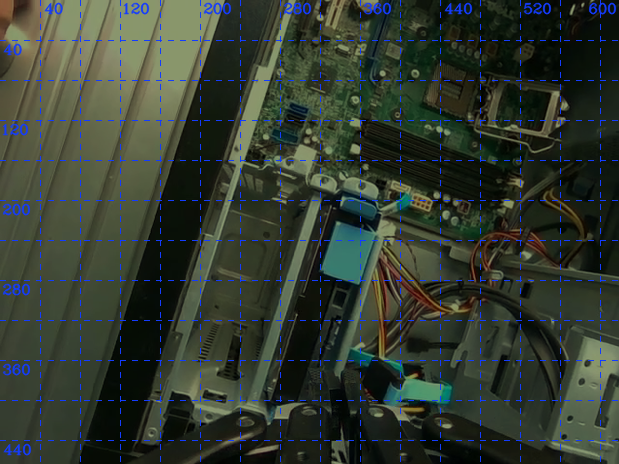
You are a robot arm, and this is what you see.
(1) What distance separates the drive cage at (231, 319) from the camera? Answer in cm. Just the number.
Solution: 33.0
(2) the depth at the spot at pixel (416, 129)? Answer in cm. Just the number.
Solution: 33.3
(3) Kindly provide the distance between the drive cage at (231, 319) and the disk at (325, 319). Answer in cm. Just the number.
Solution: 16.4
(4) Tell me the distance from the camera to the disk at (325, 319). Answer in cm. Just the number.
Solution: 18.8
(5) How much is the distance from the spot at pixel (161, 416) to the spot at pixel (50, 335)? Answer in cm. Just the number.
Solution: 21.6
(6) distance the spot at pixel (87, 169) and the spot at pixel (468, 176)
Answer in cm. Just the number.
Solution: 32.6
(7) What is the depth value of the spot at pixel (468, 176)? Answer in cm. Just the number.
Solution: 33.6
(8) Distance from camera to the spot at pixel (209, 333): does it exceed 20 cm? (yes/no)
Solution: yes
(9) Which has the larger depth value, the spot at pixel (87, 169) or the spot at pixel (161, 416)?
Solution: spot at pixel (87, 169)
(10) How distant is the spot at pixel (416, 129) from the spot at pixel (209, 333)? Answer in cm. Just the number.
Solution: 24.1
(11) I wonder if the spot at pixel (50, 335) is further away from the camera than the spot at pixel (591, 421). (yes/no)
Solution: yes
